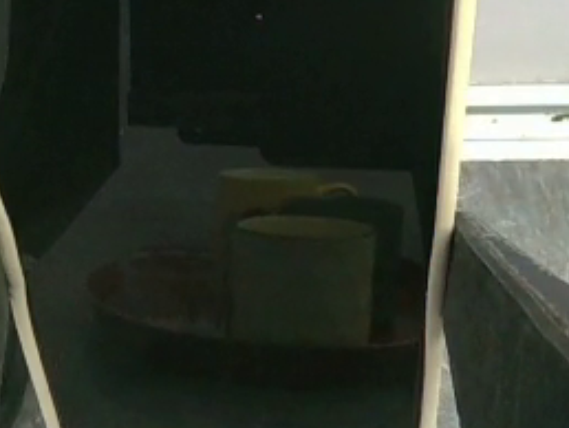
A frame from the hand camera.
the phone @ (x=208, y=228) depth estimate: 14 centimetres.
depth reading for the surface at (x=102, y=124): 13 centimetres.
more distant of the surface at (x=259, y=115) / the surface at (x=106, y=334): The surface at (x=106, y=334).
sensor-to-surface at (x=221, y=422) distance: 17 centimetres.
depth reading for the surface at (x=510, y=45): 33 centimetres.
greater camera distance (the surface at (x=62, y=248), the surface at (x=93, y=20)): The surface at (x=62, y=248).
the surface at (x=62, y=248) to the surface at (x=221, y=422) dist: 5 centimetres.
